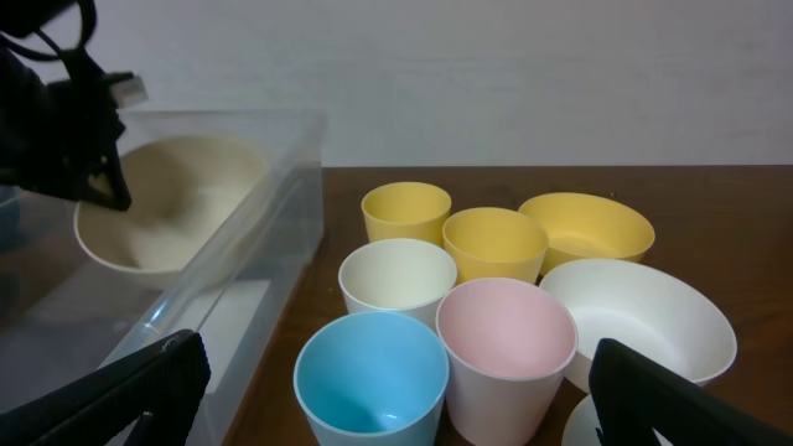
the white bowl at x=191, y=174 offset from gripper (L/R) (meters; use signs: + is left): 0.22
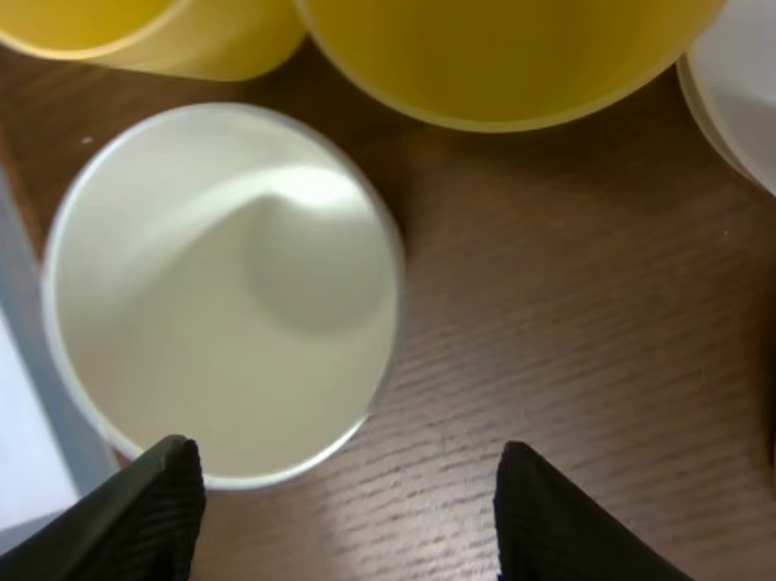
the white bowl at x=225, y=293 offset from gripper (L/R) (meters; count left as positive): 0.04
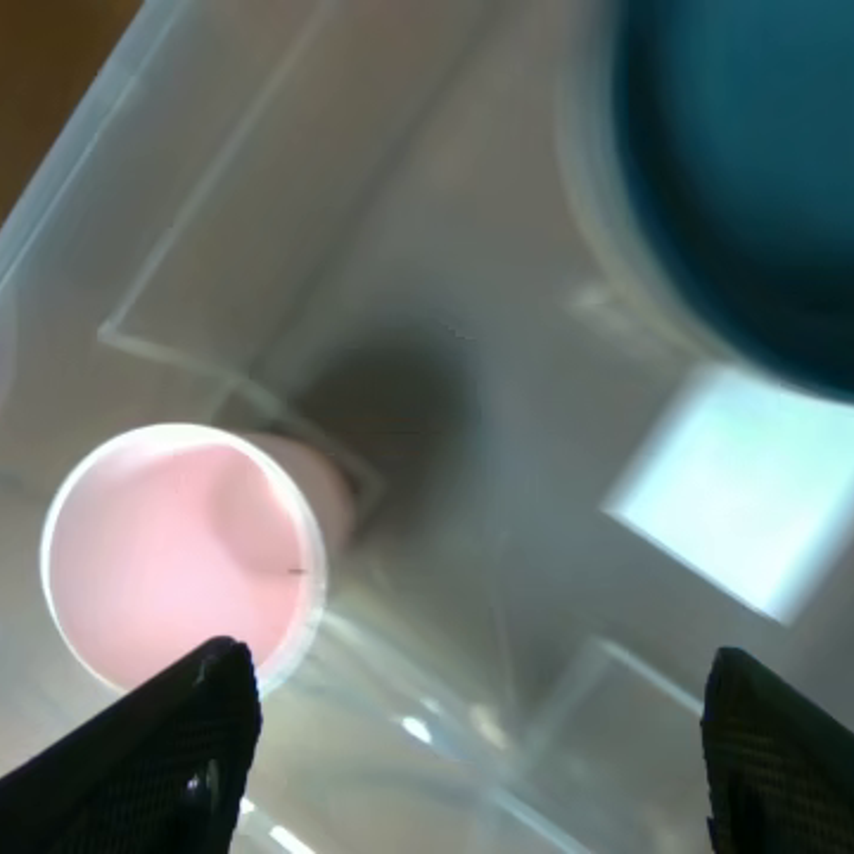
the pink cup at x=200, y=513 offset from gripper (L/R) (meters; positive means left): 0.10
